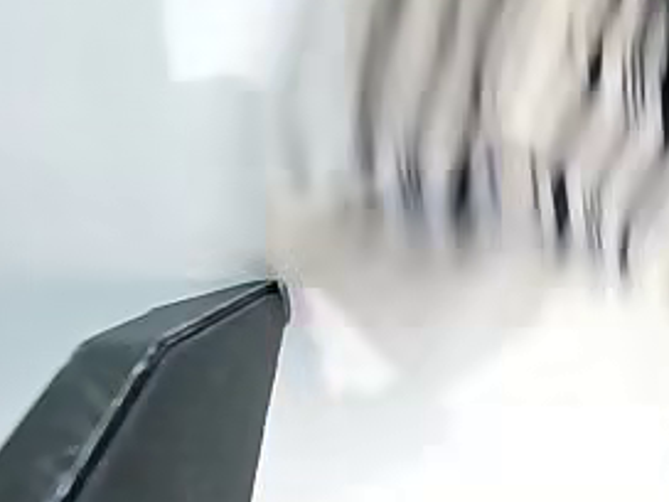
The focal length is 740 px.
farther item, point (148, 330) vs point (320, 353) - point (320, 353)
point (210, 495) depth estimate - 0.08 m
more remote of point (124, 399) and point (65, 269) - point (65, 269)
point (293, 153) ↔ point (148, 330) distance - 0.03 m
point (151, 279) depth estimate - 0.10 m
